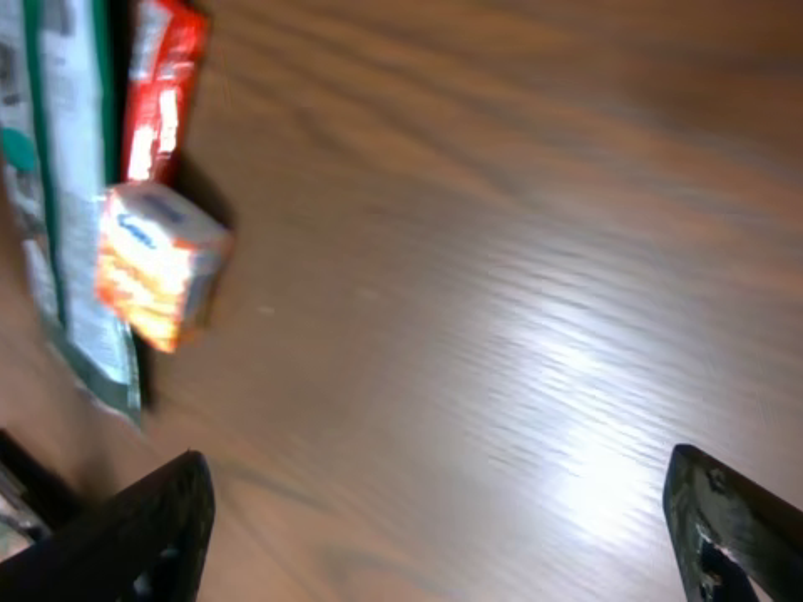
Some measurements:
With the gripper as reference, the red stick pack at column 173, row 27 sits to the left.
Distance from the fingertips to the barcode: 25 cm.
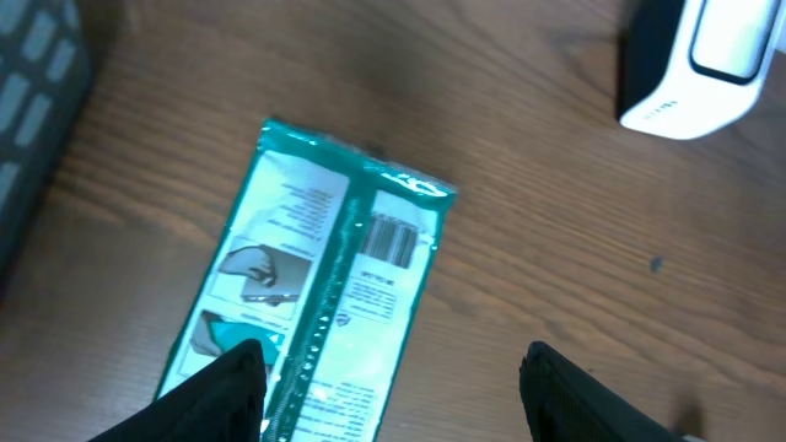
Distance from the fingertips to the barcode: 18 cm.
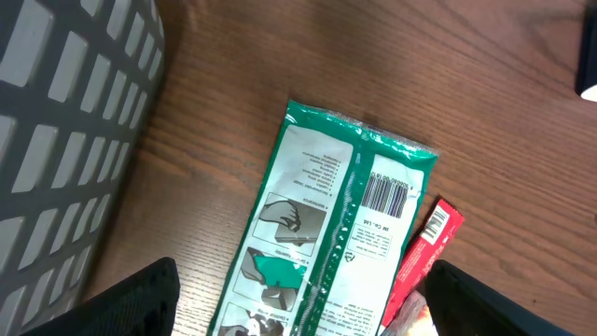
Distance from the fingertips to the barcode at column 386, row 191: 18 cm.
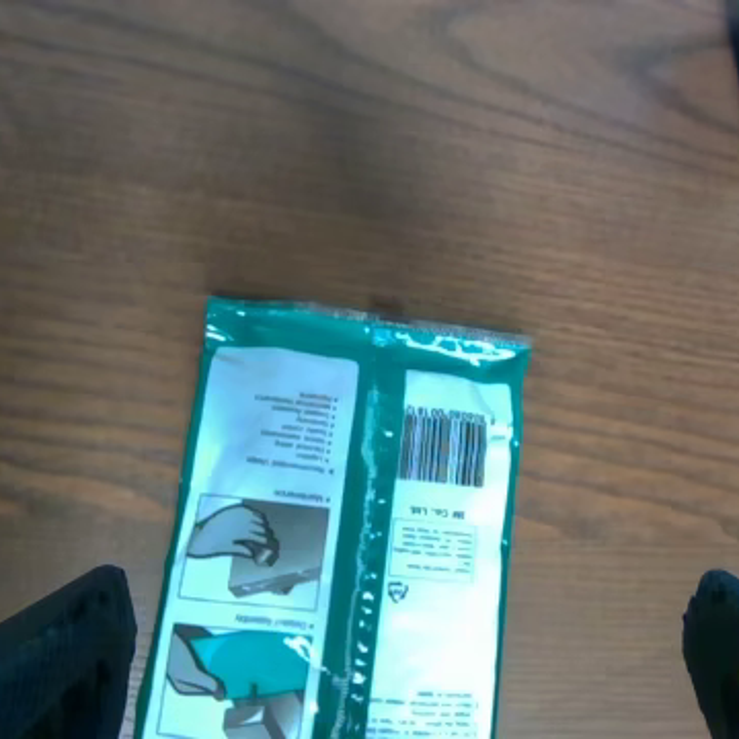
Distance from the fingertips to the barcode: 18 cm.
